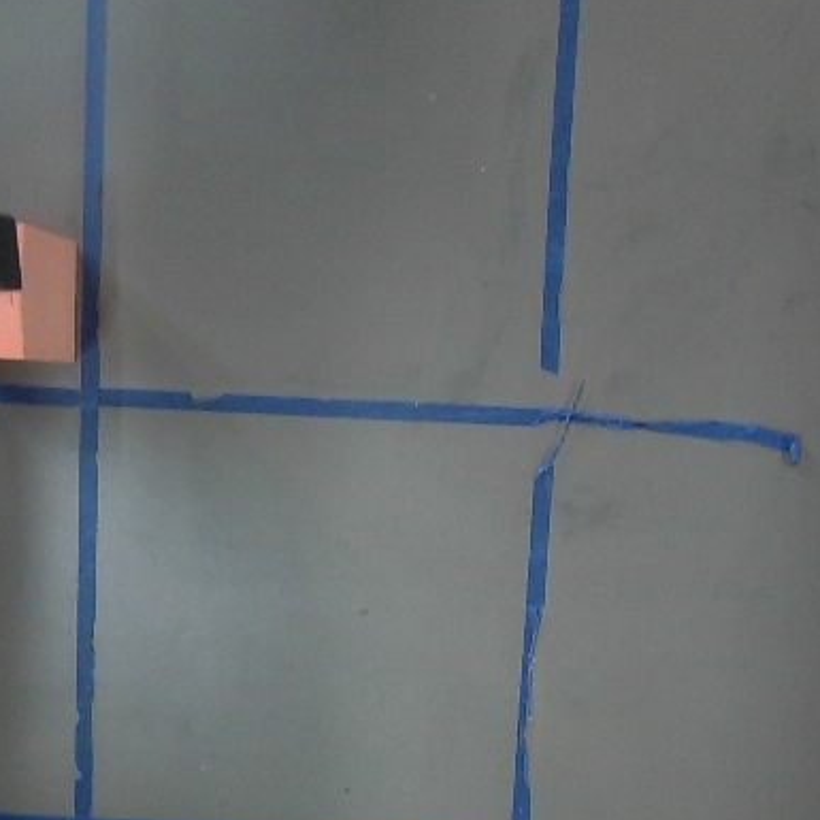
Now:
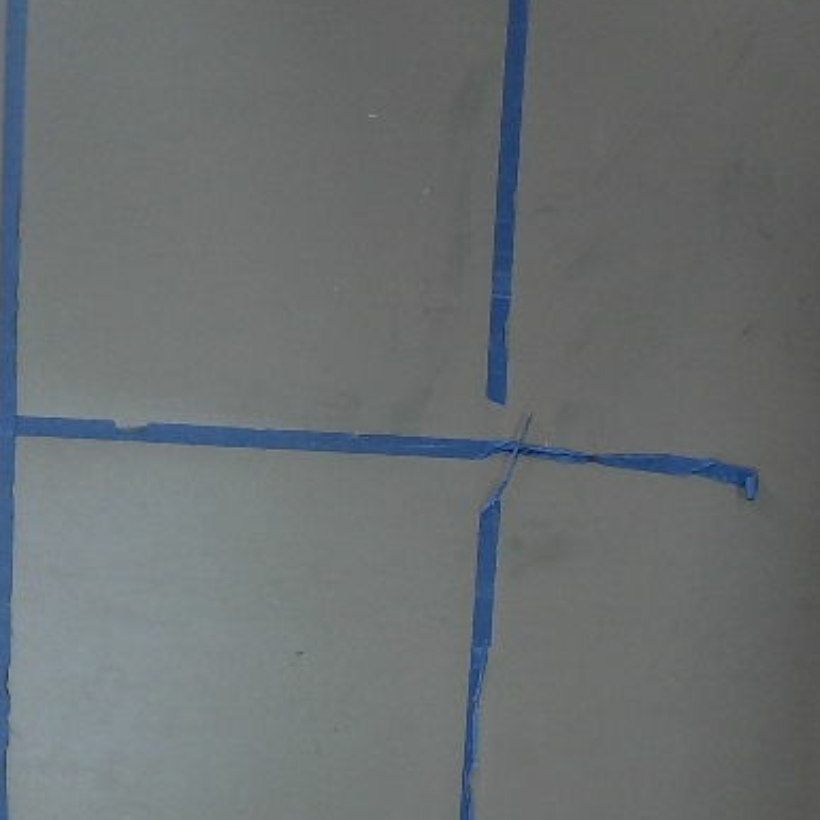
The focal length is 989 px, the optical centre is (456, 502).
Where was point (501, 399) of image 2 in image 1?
[554, 368]
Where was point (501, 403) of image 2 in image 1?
[554, 372]
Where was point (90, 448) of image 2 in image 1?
[167, 418]
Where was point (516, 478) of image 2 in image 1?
[568, 444]
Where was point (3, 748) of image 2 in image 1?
[87, 701]
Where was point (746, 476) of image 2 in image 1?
[790, 441]
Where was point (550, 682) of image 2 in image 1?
[601, 639]
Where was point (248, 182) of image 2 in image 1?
[314, 165]
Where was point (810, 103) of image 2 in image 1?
out of view
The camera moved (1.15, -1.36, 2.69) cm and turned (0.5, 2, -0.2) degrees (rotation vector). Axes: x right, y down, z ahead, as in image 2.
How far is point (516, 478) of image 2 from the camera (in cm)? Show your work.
In image 1: (568, 444)
Lens distortion: small
Without the rotation = (568, 444) rotated by (-0.5, -2, 0.2) degrees = (533, 453)
Parallax in y = 453 - 478 = -25 px
Pixels from centre = 453 - 502 = -49 px
Depth = (focal length × move down - pixels from centre × move ahead) / parallax = (989 × (-1.36) - (-49) × 2.69) / (-25) = (-1345.04 - (-131.81)) / (-25) = -1213.23 / (-25) = 48.5 cm
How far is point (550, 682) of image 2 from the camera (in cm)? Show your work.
In image 1: (601, 639)
Lens distortion: small
Without the rotation = (601, 639) rotated by (-0.5, -2, 0.2) degrees = (566, 648)
Parallax in y = 648 - 682 = -34 px
Pixels from centre = 648 - 502 = 146 px
Depth = (focal length × move down - pixels from centre × move ahead) / parallax = (989 × (-1.36) - 146 × 2.69) / (-34) = (-1345.04 - 392.74) / (-34) = -1737.78 / (-34) = 51.1 cm
